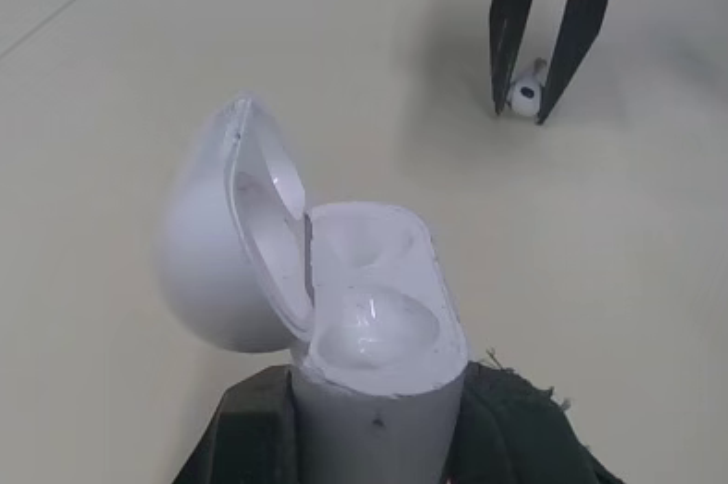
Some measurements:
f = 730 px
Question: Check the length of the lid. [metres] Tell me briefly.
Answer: Along its longest axis, the lid measures 0.03 m.

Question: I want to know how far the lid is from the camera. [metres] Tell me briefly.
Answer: From where the picture was taken, the lid is about 0.09 m away.

